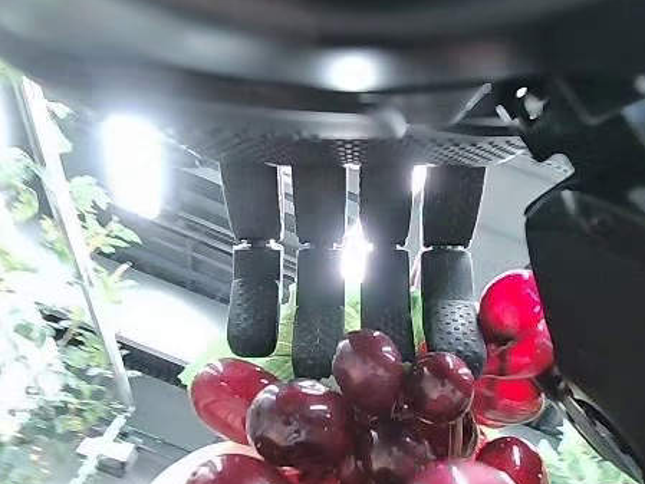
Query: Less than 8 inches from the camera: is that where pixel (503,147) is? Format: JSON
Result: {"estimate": true}
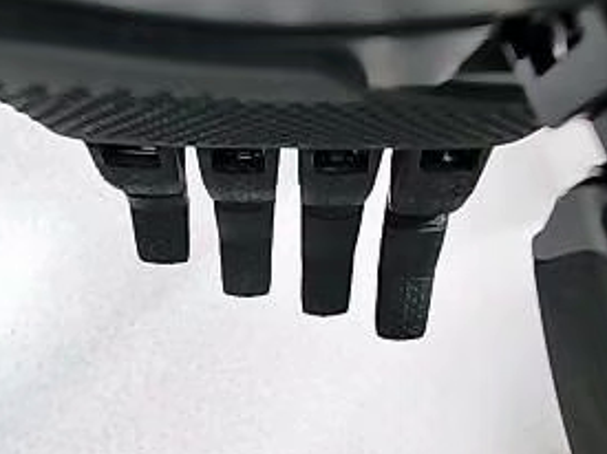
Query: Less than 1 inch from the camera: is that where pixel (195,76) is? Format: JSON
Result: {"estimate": false}
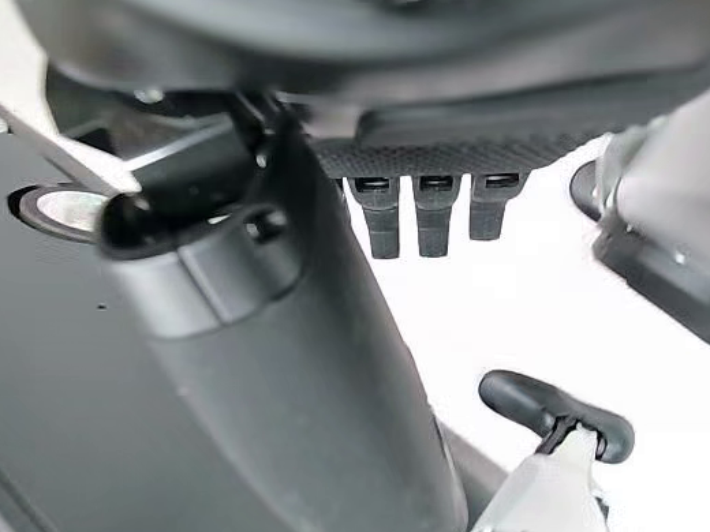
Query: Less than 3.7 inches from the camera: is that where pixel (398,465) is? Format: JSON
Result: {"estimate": true}
